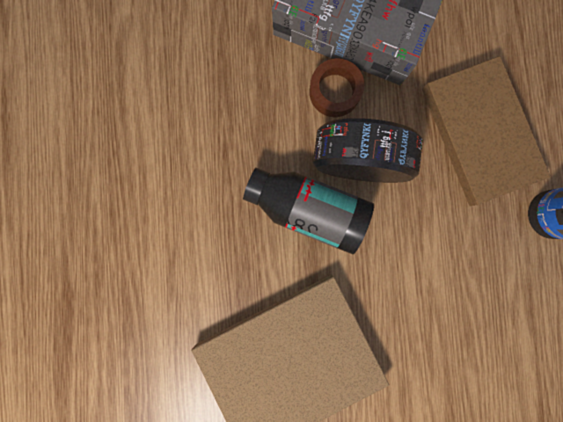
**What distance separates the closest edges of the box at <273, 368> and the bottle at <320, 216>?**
1 inch

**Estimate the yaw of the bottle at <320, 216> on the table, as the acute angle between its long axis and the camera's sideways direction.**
22°

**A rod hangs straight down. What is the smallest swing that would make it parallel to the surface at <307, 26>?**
1°

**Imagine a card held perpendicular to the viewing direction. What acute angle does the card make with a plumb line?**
87°

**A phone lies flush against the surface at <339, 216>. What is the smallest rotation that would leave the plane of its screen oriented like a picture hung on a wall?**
89°

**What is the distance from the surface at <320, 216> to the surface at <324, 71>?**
5 inches

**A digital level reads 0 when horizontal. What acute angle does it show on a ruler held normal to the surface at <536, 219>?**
1°

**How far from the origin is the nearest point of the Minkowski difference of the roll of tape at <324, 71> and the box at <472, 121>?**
2 inches

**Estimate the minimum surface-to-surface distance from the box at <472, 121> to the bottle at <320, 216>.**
3 inches

